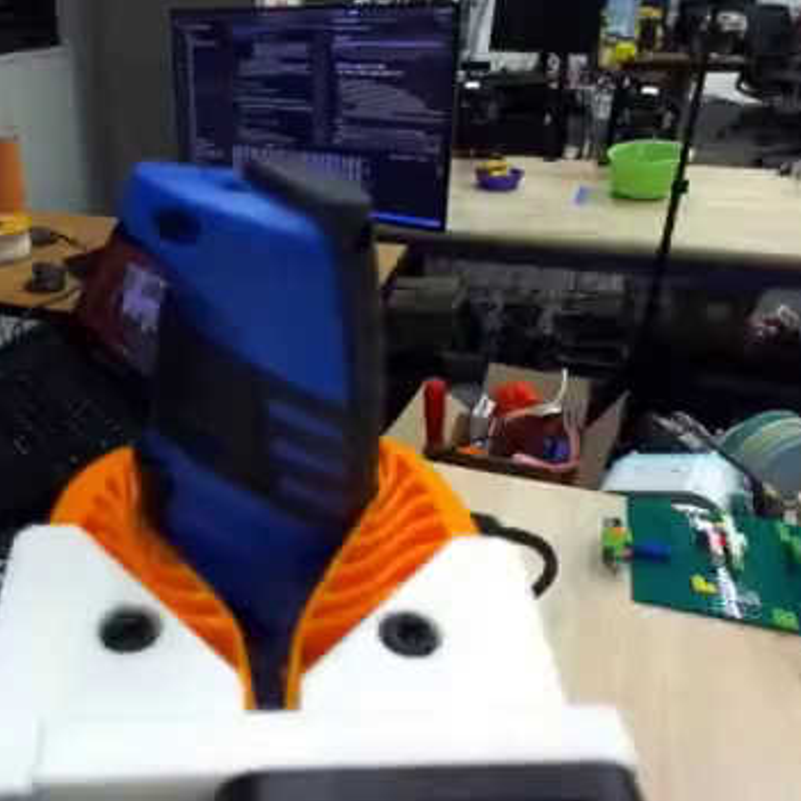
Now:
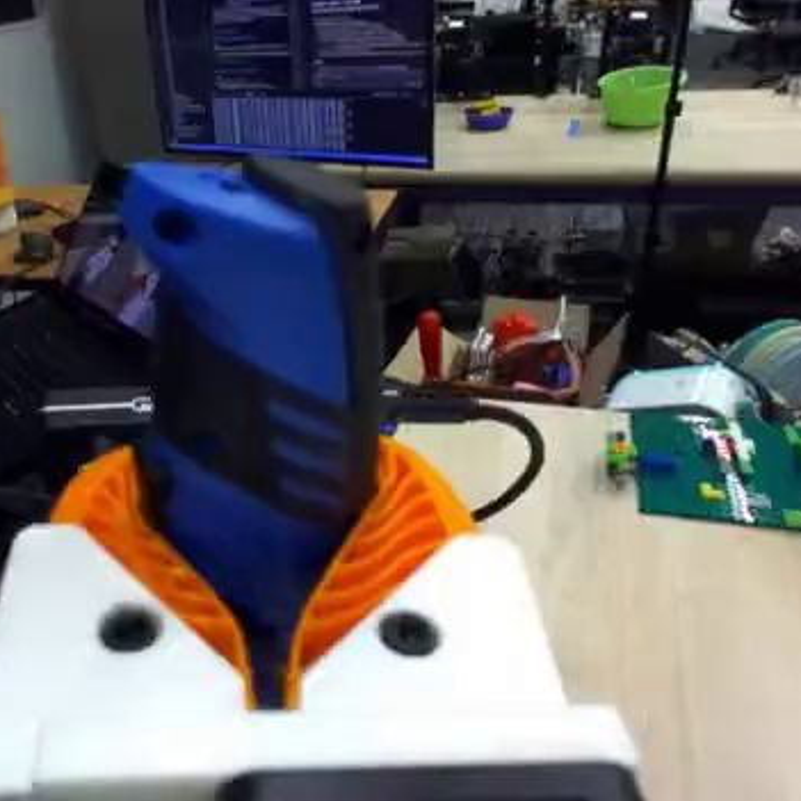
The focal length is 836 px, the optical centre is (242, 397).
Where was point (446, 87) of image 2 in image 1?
[460, 146]
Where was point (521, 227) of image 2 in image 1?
[524, 285]
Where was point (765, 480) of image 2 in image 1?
[755, 577]
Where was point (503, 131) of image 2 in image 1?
[512, 192]
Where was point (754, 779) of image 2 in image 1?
out of view
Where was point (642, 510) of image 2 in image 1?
[635, 599]
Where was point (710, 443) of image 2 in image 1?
[704, 536]
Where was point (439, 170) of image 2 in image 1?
[449, 231]
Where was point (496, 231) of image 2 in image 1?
[498, 287]
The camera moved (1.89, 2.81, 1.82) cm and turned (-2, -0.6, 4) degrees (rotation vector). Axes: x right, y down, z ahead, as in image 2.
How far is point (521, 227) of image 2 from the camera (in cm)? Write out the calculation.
In image 1: (524, 285)
Lens distortion: small
Without the rotation = (524, 285) rotated by (2, 0.6, -4) degrees = (526, 235)
Parallax in y = 235 − 227 = 8 px, too small to triangulate
Depth by eye ≈ 317.3 cm
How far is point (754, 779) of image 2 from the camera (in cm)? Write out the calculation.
In image 1: out of view, so can't triangulate
Depth by eye ≈ 46.1 cm
